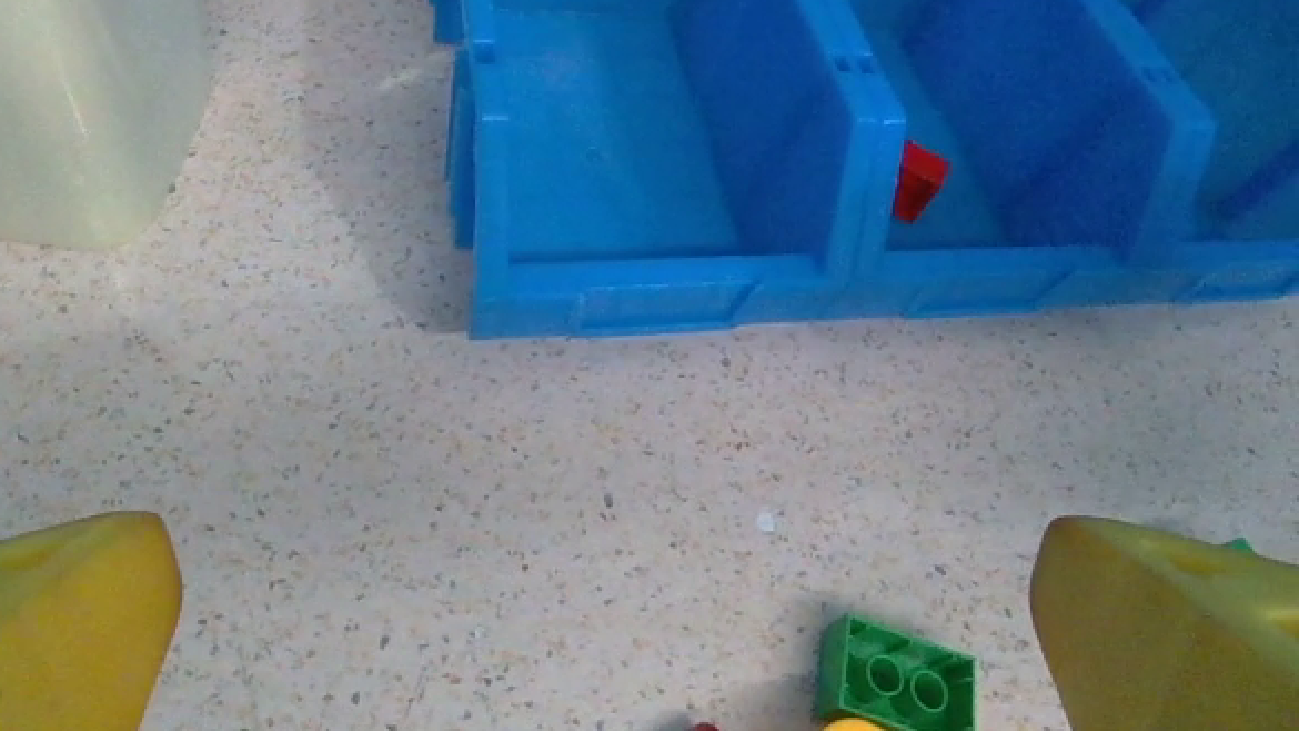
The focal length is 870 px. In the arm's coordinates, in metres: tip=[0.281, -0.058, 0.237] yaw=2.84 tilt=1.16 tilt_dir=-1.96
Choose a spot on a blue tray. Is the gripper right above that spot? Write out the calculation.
Blue tray: pixel (656, 301)
Where the gripper would land: below the picture
Offset right in the picture ≈ 0.058 m
Offset up in the picture ≈ 0.165 m
Picture right, in the arm's axes = (cos(yaw), sin(yaw)) = (cos(2.84), sin(2.84)) = (-0.955, 0.297)
Picture up, in the arm's axes = (-sin(yaw), cos(yaw)) = (-0.297, -0.955)
Move = offset right * picture right + offset up * picture up = 0.058 * (-0.955, 0.297) + 0.165 * (-0.297, -0.955) = (-0.104, -0.140) m
New position = tip + move = (0.281, -0.058) + (-0.104, -0.140) = (0.177, -0.198) m
Length of the move = sqrt((-0.104)^2 + (-0.140)^2) = 0.174 m
Lined up (within 0.02 m)? 0.174 >= 0.02, so no
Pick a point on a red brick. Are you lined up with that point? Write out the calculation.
Red brick: pixel (920, 181)
Where the gripper would land: below the picture
Offset right in the picture ≈ 0.201 m
Offset up in the picture ≈ 0.268 m
Picture right, in the arm's axes = (cos(yaw), sin(yaw)) = (cos(2.84), sin(2.84)) = (-0.955, 0.297)
Picture up, in the arm's axes = (-sin(yaw), cos(yaw)) = (-0.297, -0.955)
Move = offset right * picture right + offset up * picture up = 0.201 * (-0.955, 0.297) + 0.268 * (-0.297, -0.955) = (-0.272, -0.196) m
New position = tip + move = (0.281, -0.058) + (-0.272, -0.196) = (0.009, -0.254) m
Length of the move = sqrt((-0.272)^2 + (-0.196)^2) = 0.335 m
Lined up (within 0.02 m)? 0.335 >= 0.02, so no
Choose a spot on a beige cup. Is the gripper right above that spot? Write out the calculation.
Beige cup: pixel (12, 5)
Where the gripper would land: below the picture
Offset right in the picture ≈ -0.161 m
Offset up in the picture ≈ 0.181 m
Picture right, in the arm's axes = (cos(yaw), sin(yaw)) = (cos(2.84), sin(2.84)) = (-0.955, 0.297)
Picture up, in the arm's axes = (-sin(yaw), cos(yaw)) = (-0.297, -0.955)
Move = offset right * picture right + offset up * picture up = -0.161 * (-0.955, 0.297) + 0.181 * (-0.297, -0.955) = (0.100, -0.221) m
New position = tip + move = (0.281, -0.058) + (0.100, -0.221) = (0.381, -0.279) m
Length of the move = sqrt(0.100^2 + (-0.221)^2) = 0.243 m
Lined up (within 0.02 m)? 0.243 >= 0.02, so no
